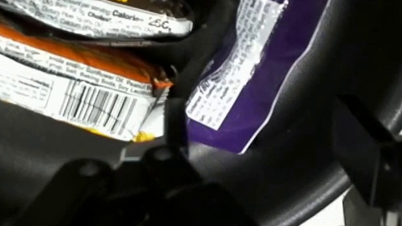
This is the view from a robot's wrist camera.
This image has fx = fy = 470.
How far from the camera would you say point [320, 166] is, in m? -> 0.221 m.
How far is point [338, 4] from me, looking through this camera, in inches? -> 8.4 in.
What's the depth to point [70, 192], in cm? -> 10.7 cm.
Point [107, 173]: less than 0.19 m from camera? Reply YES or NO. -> YES.
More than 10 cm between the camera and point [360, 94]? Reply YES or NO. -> YES.
